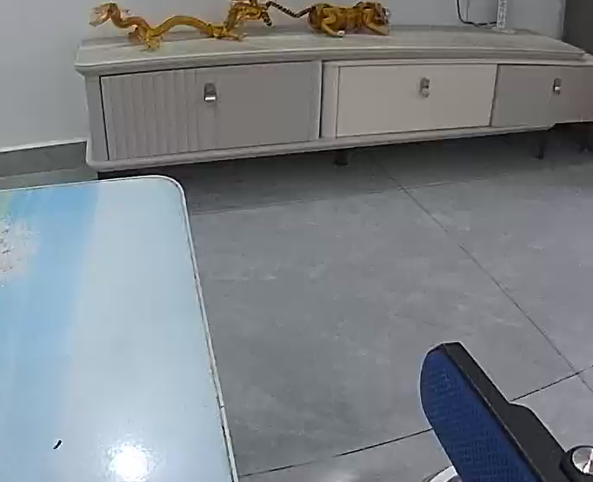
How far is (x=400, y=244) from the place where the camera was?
130.6 centimetres

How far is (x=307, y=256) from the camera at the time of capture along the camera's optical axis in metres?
1.248

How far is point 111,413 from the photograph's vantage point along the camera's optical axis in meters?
0.286

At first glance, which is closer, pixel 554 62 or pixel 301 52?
pixel 301 52

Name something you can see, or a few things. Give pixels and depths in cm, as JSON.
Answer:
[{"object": "table", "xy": [68, 356], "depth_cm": 32.0}]

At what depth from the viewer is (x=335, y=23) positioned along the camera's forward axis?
1.459 meters

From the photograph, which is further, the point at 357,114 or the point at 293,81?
the point at 357,114

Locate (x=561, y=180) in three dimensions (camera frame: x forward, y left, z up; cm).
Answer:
(167.6, -92.0, 18.5)

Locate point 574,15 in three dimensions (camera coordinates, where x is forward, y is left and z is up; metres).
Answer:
(1.820, -1.166, 0.859)

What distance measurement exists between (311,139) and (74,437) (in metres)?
1.282

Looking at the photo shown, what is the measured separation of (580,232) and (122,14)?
1.407 meters

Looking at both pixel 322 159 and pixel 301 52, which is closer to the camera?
pixel 301 52

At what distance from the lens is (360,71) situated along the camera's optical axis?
4.644 feet

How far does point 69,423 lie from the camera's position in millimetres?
275

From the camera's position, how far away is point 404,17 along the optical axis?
1675mm

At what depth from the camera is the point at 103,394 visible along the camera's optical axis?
0.971ft

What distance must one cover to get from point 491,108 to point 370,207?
0.573m

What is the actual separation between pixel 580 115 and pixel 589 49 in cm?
29.8
